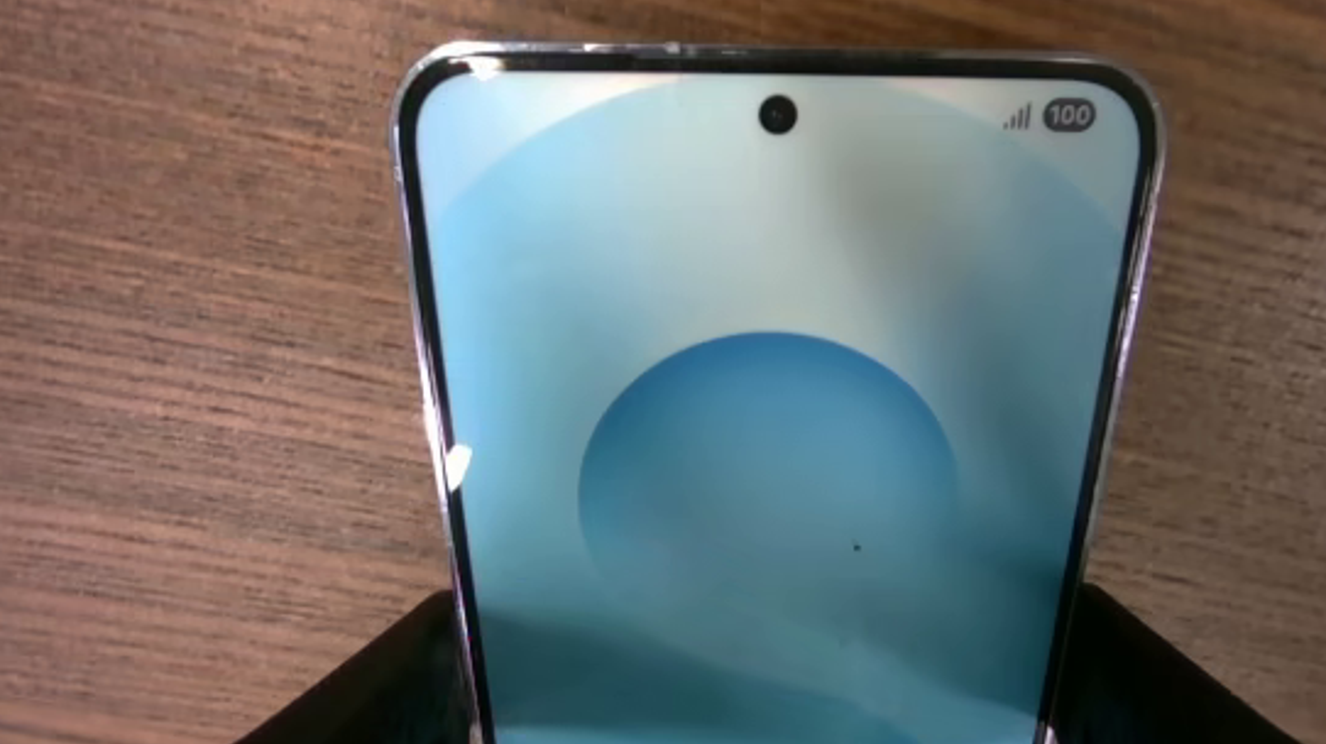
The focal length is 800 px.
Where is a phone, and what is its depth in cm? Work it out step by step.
Pixel: (774, 255)
Endpoints: (426, 418), (1111, 418)
Apparent size = 1111 - 426 = 685 px
Actual size ≈ 6.6 cm
Depth = focal length * actual size / apparent size = 800 * 6.6 / 685 = 7.7 cm
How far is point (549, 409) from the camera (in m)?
0.07
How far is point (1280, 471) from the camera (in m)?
0.10
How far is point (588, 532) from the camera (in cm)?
7.9
